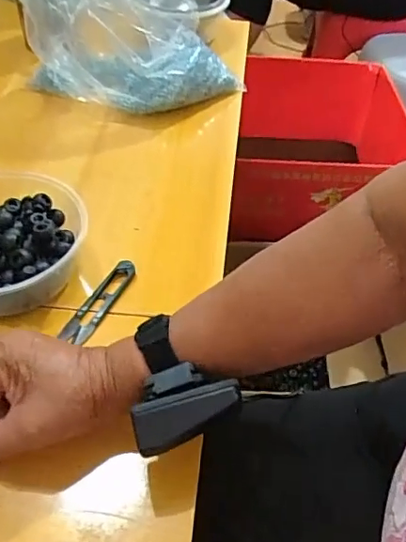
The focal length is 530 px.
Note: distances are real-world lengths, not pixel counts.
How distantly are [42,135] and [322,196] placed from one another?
1.542ft

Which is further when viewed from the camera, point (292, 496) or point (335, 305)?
point (292, 496)

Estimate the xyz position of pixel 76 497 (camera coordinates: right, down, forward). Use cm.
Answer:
(-8.3, 14.9, 35.4)

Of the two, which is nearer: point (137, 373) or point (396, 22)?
point (137, 373)

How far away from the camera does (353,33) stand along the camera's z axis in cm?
137.4

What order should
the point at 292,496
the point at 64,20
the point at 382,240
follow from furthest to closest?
1. the point at 64,20
2. the point at 292,496
3. the point at 382,240

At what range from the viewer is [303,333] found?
0.332 m

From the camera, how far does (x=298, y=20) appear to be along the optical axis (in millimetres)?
1920

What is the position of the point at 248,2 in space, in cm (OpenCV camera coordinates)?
(12.2, -70.7, 139.7)

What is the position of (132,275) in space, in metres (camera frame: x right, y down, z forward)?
(-0.063, 0.004, 0.481)

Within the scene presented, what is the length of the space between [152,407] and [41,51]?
0.500 meters

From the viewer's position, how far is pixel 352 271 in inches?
12.47

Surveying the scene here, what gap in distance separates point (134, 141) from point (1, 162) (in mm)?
149

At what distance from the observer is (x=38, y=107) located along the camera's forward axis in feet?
2.146

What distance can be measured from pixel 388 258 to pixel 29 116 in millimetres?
492

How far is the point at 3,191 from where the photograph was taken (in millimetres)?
489

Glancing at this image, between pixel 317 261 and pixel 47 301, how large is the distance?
246mm

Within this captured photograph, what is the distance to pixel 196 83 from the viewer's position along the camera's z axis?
64.3 cm

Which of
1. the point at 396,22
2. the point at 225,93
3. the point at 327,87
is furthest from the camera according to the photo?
the point at 396,22

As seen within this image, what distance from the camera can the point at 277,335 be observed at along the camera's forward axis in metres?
0.335

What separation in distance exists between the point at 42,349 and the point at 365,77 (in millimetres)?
980

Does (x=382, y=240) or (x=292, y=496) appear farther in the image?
(x=292, y=496)

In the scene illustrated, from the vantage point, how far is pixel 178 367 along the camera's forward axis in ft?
1.109
